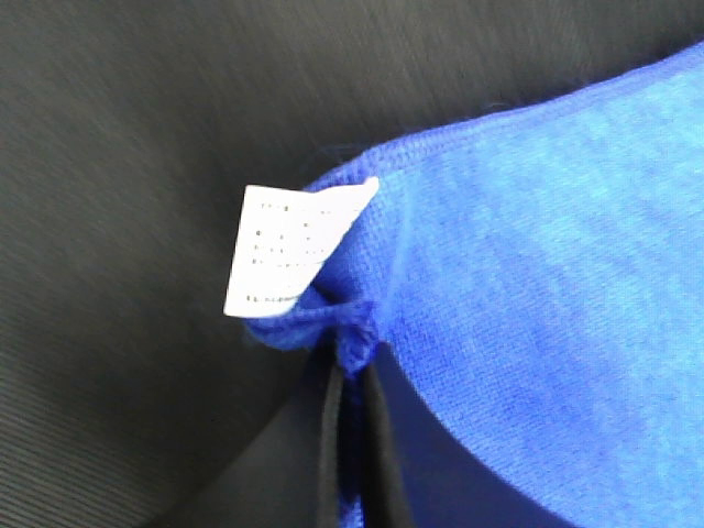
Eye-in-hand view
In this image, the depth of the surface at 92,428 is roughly 162mm.
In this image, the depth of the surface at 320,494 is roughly 65mm.
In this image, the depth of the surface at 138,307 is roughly 166mm.
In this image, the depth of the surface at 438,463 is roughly 73mm.
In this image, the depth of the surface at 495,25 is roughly 196mm.
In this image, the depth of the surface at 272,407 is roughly 167mm.
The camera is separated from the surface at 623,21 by 203mm.
